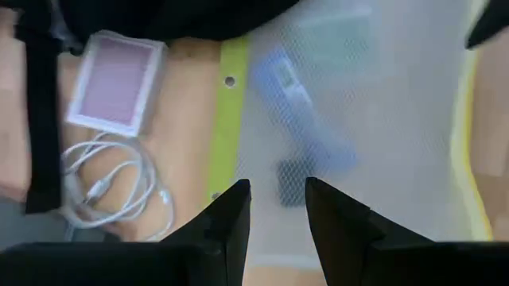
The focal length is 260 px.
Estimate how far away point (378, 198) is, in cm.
24.1
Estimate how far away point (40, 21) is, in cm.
22.0
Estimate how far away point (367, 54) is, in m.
0.244
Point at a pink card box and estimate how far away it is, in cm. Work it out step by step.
Pixel: (118, 83)
Opposite edges: (79, 72), (152, 92)
Size in the image = √((152 − 79)² + (92 − 72)²) = 76 px
Actual size ≈ 6.9 cm
Depth = focal length × actual size ÷ size in the image = 260 × 6.9 ÷ 76 = 23.6 cm
